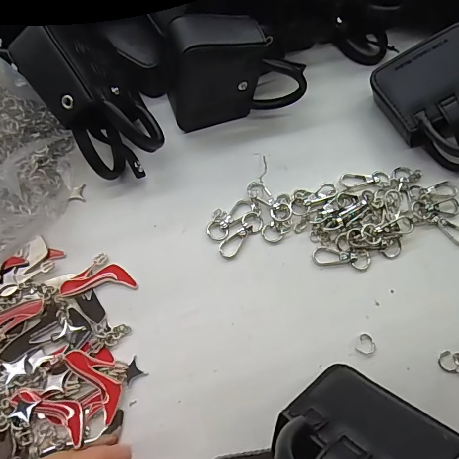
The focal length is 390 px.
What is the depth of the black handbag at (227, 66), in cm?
29.0
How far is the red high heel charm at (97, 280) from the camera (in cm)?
25.6
